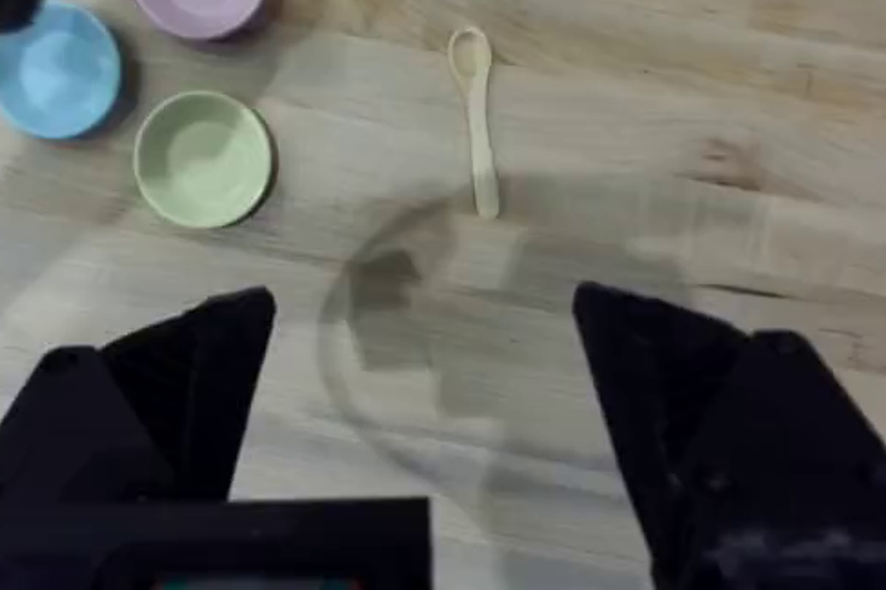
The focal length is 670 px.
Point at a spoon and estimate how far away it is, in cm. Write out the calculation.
Position in the image: (475, 117)
Endpoints: (468, 24), (478, 213)
Size in the image = sqrt((478 - 468)^2 + (213 - 24)^2) = 189 px
Actual size: about 10.9 cm
Depth = focal length * actual size / size in the image = 670 * 10.9 / 189 = 38.6 cm
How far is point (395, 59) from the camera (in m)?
0.387
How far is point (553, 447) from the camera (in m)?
0.397
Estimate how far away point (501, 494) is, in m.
0.399
